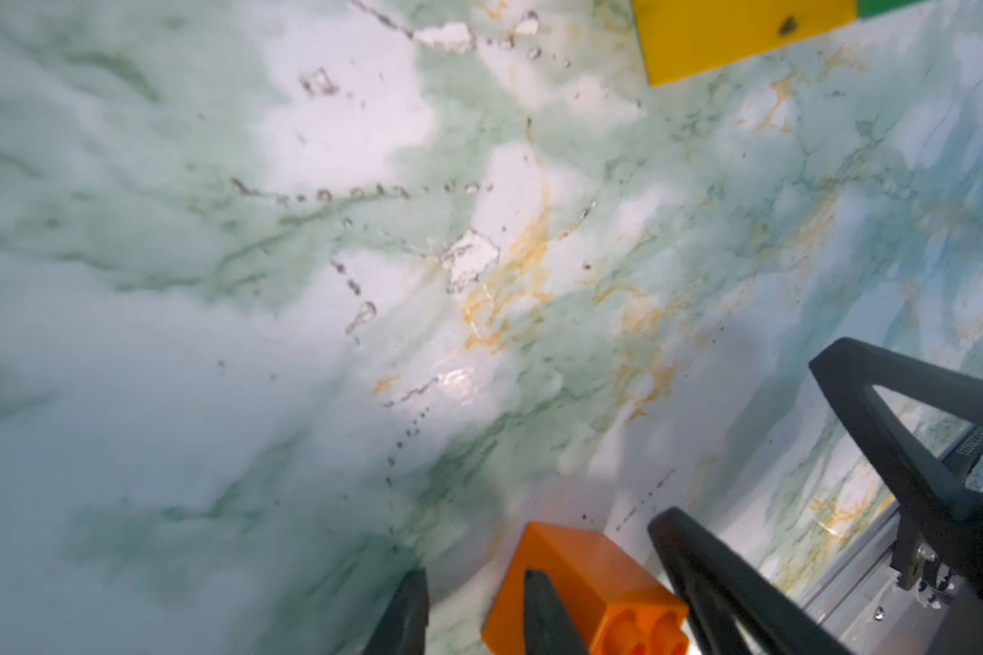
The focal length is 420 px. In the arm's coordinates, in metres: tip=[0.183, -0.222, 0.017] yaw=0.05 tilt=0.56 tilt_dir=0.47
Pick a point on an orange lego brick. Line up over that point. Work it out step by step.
Orange lego brick: pixel (574, 582)
Going straight down, the gripper lands at: (446, 569)
Gap right in the picture ≈ 0.022 m
Gap up in the picture ≈ 0.002 m
Picture right, in the arm's axes = (cos(yaw), sin(yaw)) = (cos(0.05), sin(0.05)) = (0.999, 0.050)
Picture up, in the arm's axes = (-sin(yaw), cos(yaw)) = (-0.050, 0.999)
Move = gap right × picture right + gap up × picture up = 0.022 × (0.999, 0.050) + 0.002 × (-0.050, 0.999) = (0.022, 0.003) m
New position = tip + move = (0.183, -0.222) + (0.022, 0.003) = (0.205, -0.219) m
Distance to move = √(0.022² + 0.003²) = 0.022 m
Already lined up (within 0.02 m)? 0.022 ≥ 0.02, so no
